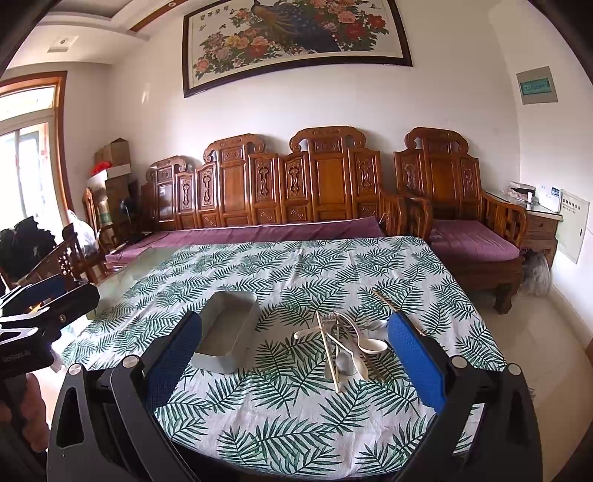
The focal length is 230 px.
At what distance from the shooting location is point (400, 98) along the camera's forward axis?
1.225 m

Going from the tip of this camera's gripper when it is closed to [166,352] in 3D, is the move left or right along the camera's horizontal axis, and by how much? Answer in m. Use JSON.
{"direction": "left", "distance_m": 0.052}

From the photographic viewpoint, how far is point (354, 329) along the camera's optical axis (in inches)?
18.20

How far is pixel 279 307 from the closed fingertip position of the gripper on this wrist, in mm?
448

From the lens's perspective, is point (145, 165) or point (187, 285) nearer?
point (187, 285)

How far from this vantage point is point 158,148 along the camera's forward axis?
1.687 metres

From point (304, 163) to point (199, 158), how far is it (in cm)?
88.6

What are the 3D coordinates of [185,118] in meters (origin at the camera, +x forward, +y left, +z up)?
(1.544, 0.929, 1.121)

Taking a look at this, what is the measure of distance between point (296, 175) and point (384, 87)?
36.82 inches

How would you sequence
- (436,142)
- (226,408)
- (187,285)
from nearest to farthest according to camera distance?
1. (226,408)
2. (187,285)
3. (436,142)

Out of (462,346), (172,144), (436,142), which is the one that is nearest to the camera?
(462,346)

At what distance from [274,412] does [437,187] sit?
5.271ft

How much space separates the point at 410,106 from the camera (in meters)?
1.233

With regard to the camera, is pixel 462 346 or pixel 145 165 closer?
pixel 462 346

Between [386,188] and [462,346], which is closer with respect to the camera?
[462,346]

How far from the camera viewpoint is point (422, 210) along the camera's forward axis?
0.946 meters

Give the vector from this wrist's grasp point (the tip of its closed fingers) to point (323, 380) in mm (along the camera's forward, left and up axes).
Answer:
(225, -49, -192)

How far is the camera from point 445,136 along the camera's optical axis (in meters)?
1.215

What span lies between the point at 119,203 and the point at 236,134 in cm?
128.1

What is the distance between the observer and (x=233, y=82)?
1374 mm

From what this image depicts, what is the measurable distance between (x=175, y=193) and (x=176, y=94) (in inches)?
36.35

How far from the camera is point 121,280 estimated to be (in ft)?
2.522

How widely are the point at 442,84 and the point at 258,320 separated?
190.8 centimetres

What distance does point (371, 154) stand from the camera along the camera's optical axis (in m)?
1.389

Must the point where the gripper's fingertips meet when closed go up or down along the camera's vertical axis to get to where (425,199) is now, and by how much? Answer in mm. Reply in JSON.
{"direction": "up", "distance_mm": 273}

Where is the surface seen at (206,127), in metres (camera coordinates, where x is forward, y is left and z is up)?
(1.557, 0.716, 0.991)

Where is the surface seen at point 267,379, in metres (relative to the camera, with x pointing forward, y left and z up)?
(0.367, 0.051, -0.234)
